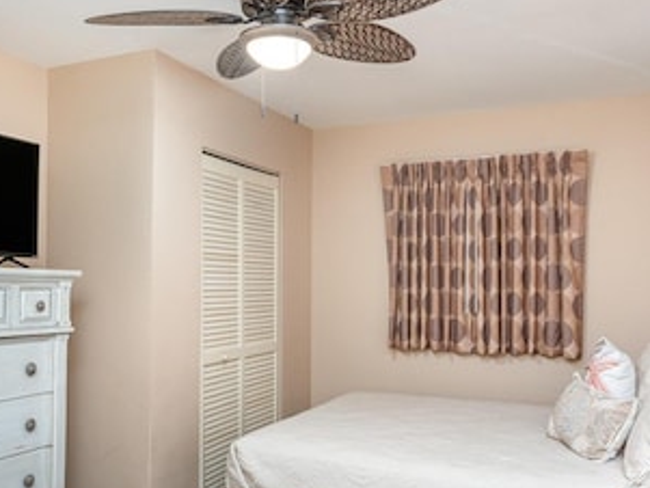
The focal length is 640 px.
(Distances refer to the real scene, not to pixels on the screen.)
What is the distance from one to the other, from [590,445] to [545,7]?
1728 mm

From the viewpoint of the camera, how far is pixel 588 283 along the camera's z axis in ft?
12.7

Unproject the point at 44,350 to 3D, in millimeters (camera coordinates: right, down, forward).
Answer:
(-1177, 450, 2605)

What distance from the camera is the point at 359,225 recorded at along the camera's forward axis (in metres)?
4.47

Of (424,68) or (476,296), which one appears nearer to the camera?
(424,68)

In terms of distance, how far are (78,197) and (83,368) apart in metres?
0.85

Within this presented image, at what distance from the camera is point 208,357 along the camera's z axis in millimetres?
3404

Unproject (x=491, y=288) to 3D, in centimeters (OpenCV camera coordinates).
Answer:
(102, 28, 400)

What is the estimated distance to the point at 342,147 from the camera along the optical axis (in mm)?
4555

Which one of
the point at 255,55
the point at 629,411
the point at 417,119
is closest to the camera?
the point at 255,55

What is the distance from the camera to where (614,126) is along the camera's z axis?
3866 mm

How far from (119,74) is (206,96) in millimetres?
480

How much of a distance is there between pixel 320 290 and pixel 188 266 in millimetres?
1473

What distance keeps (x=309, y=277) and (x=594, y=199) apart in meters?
1.90

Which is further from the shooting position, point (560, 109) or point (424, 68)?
point (560, 109)

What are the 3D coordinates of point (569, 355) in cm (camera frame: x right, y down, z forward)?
(143, 66, 380)

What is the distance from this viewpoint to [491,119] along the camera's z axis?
4131 millimetres

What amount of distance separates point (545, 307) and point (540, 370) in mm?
384

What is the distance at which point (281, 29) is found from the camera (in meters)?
1.97

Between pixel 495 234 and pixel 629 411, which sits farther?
pixel 495 234

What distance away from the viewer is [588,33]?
2.91m

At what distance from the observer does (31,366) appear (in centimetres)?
253

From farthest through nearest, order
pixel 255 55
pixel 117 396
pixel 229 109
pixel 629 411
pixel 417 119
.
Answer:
pixel 417 119
pixel 229 109
pixel 117 396
pixel 629 411
pixel 255 55
